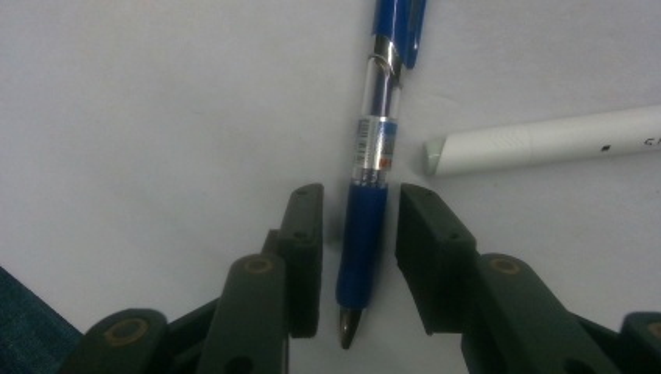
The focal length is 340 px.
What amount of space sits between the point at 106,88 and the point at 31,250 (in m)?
0.07

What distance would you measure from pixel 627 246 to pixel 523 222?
36 mm

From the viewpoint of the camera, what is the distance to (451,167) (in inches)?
4.06

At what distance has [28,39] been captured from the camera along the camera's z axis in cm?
11.9

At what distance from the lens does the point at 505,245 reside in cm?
11.8

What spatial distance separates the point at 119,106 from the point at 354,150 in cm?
8.5

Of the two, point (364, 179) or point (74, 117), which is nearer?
point (364, 179)

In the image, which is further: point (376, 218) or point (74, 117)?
point (74, 117)

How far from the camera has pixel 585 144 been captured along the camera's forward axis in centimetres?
9.7

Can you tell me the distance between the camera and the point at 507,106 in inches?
4.36

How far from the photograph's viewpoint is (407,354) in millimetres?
126

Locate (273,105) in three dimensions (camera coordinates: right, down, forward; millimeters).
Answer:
(-19, -28, 116)

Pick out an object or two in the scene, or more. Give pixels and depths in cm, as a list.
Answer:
- blue pen (381, 117): 10.4 cm
- white marker (546, 141): 9.9 cm

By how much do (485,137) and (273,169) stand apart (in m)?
0.07

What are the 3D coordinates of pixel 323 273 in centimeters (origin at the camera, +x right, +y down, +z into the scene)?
(-0.2, 3.2, 12.3)

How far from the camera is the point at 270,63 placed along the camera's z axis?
0.375ft

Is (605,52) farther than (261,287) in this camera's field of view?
Yes

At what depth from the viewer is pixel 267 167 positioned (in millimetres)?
120
